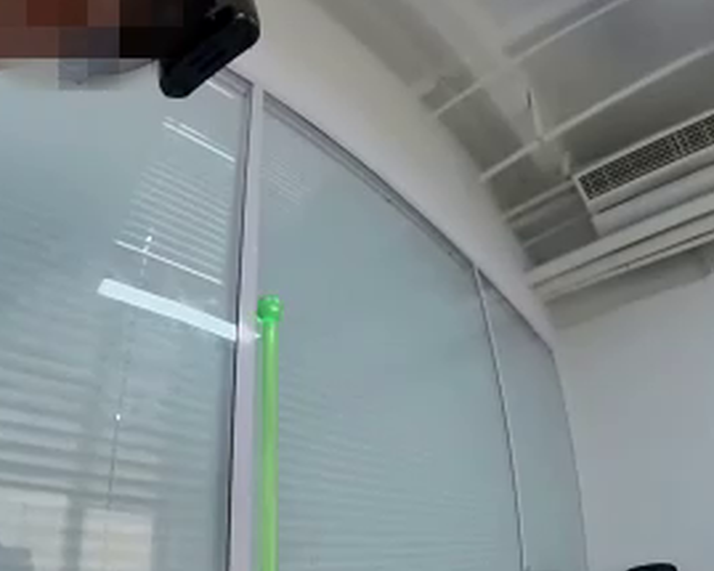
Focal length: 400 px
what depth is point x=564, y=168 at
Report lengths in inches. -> Roughly 101.6 inches.
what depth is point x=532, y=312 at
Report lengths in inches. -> Roughly 89.7 inches.
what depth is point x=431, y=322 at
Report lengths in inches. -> Roughly 47.0 inches.
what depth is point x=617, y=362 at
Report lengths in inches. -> Roughly 94.0 inches.
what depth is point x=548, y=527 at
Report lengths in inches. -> Roughly 53.3 inches.
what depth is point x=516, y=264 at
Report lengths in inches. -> Roughly 95.3 inches.
